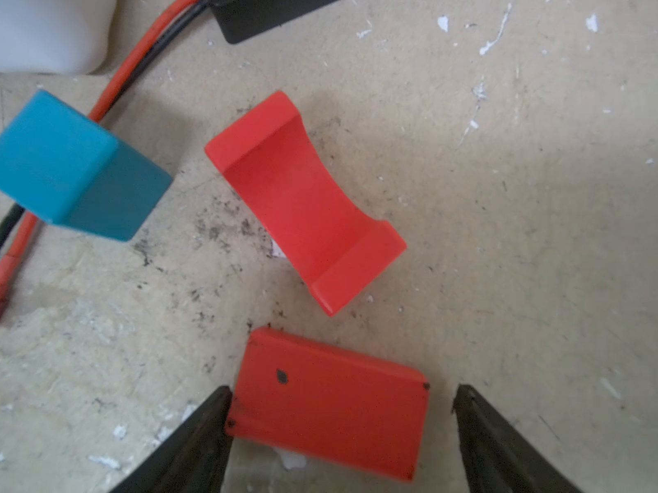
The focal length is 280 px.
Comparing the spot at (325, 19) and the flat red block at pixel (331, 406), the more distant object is the spot at (325, 19).
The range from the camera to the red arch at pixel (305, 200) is 10 centimetres.
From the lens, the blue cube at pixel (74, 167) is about 9 centimetres away.
